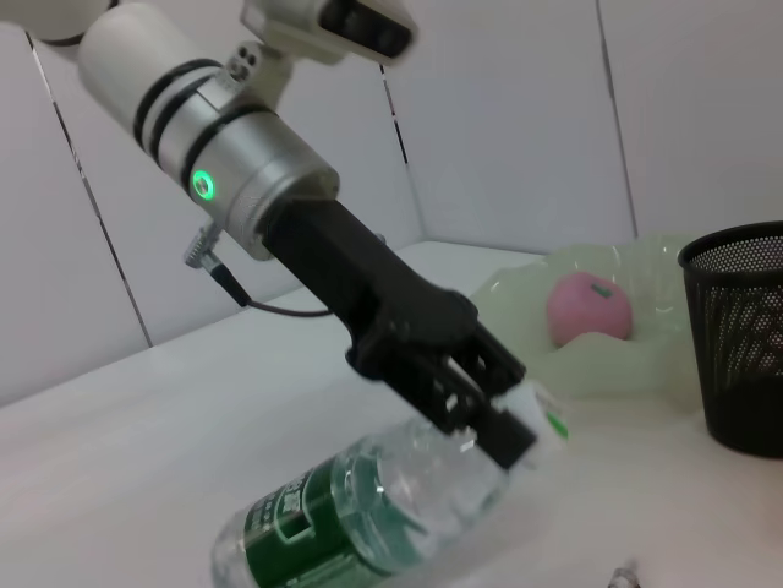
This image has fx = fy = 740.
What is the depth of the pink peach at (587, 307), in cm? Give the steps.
Actual size ≈ 6.0 cm
Opposite edges: (547, 312), (630, 303)
Apparent size = √((630 - 547)² + (312 - 303)²) = 83 px
Distance = focal length × actual size / apparent size = 740 × 6.0 / 83 = 53.5 cm
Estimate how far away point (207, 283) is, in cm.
95.1
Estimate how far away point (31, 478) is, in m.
0.62
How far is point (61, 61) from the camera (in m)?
0.83
